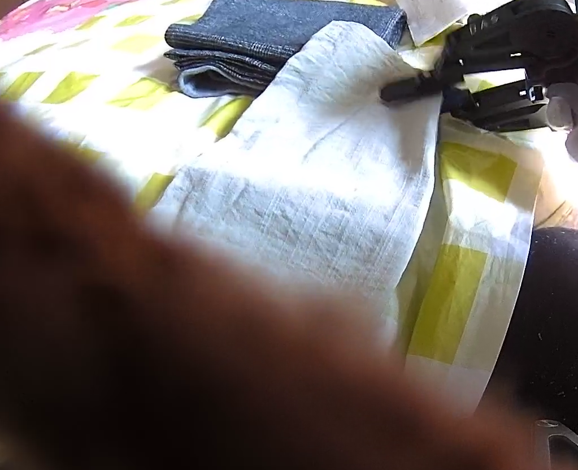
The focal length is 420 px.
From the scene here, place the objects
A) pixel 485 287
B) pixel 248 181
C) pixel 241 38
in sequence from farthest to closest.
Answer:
pixel 241 38, pixel 248 181, pixel 485 287

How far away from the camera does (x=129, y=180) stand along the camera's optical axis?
286 millimetres

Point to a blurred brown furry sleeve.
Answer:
(185,330)

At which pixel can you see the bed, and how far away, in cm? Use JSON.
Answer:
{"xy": [474, 170], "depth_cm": 24.6}

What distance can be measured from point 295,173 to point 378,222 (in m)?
0.061

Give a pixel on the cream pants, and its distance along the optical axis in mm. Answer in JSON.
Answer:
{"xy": [314, 176], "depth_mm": 249}

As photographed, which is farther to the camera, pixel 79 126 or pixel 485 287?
pixel 79 126

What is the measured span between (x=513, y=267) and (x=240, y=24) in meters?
0.346

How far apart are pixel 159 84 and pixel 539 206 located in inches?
13.43

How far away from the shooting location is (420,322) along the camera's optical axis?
0.183 m

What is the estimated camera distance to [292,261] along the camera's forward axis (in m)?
0.214

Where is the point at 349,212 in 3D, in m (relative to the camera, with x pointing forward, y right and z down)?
(0.228, 0.033, -0.013)

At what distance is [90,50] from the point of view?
473 mm

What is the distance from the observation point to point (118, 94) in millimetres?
371

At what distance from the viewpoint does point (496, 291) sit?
17.5 cm

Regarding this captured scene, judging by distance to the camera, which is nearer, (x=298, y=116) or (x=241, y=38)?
(x=298, y=116)

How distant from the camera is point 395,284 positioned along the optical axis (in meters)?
0.196

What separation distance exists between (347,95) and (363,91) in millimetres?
12

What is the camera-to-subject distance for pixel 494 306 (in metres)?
0.171

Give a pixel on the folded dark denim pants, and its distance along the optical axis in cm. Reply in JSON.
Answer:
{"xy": [281, 37], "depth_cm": 36.6}

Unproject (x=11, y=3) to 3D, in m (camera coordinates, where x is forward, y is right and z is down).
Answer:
(2.145, -1.905, -1.693)
